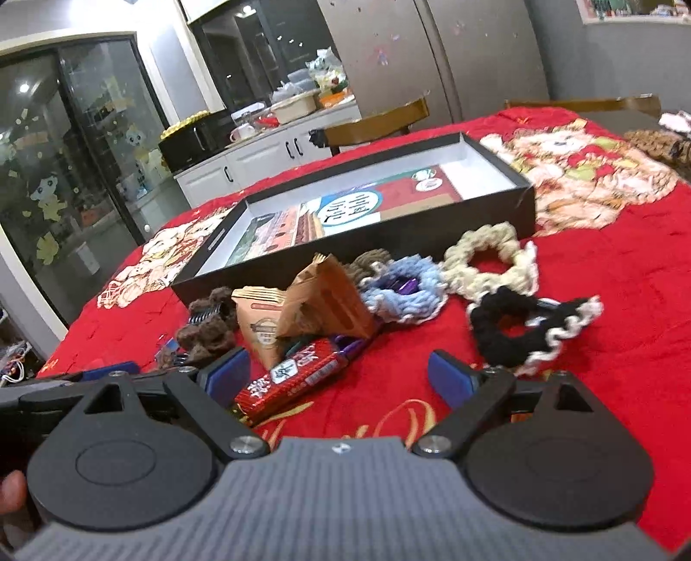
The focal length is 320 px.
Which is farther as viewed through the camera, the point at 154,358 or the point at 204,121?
the point at 204,121

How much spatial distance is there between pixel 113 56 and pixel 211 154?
1.224 meters

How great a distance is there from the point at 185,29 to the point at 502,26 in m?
2.145

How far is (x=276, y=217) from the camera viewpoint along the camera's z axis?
420 millimetres

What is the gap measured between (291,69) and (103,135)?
135.7 cm

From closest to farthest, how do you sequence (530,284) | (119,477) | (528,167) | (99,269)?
(119,477)
(530,284)
(528,167)
(99,269)

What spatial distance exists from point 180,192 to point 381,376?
2.453m

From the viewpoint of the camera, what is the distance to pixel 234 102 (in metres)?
2.094

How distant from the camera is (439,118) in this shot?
1.279 metres

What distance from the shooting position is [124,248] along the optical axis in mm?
1668

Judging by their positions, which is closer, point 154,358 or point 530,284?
point 530,284

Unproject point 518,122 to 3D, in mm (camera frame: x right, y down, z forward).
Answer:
(314, -270, 466)

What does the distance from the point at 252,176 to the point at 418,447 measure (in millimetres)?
2062

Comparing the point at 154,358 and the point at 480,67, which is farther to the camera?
the point at 480,67

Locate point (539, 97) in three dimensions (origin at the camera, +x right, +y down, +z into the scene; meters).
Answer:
(0.920, -0.820, 1.120)

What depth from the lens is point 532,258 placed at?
17.6cm

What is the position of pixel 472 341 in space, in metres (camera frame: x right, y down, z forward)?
(0.071, 0.037, 0.162)

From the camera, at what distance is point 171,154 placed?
1.900m

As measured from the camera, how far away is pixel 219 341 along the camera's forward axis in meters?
0.227

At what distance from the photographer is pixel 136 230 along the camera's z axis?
1.738 m

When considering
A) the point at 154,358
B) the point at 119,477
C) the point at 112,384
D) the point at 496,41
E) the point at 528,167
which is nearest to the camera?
the point at 119,477

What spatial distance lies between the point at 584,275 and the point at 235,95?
8.281 ft

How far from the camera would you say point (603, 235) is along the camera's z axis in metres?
0.182
